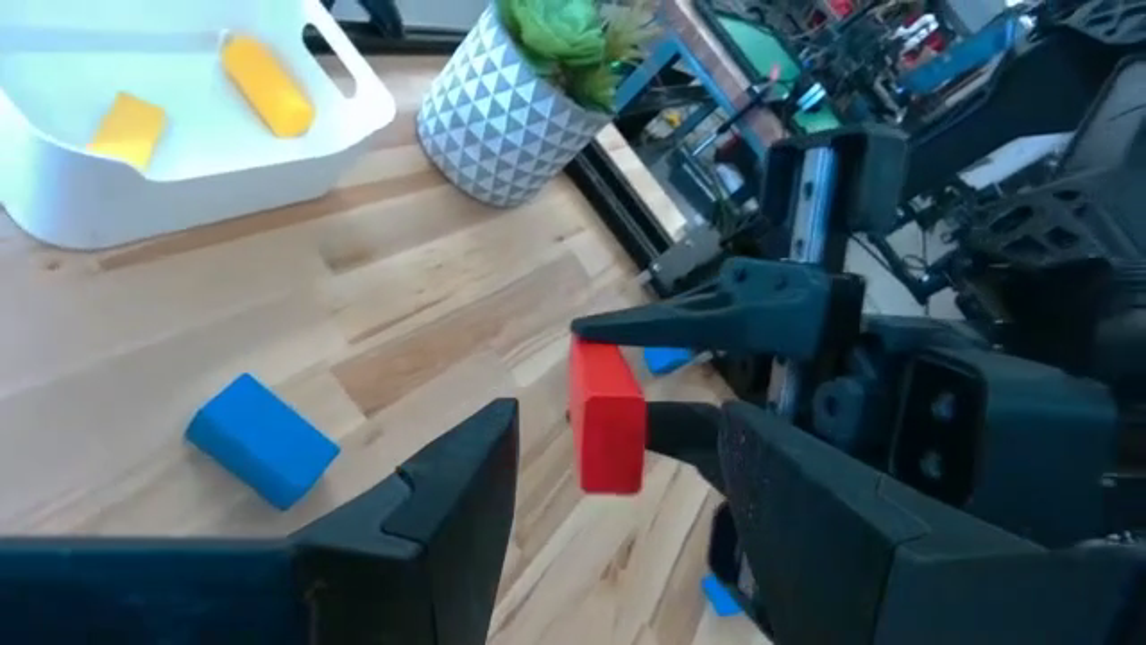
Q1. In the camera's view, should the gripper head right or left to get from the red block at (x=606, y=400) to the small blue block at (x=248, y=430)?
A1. Left.

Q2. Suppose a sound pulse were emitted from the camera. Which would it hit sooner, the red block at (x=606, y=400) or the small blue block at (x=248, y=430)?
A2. The red block.

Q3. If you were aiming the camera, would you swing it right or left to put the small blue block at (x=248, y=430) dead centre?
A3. Left.

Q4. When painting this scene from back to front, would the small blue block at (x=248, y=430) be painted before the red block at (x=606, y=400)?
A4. Yes.

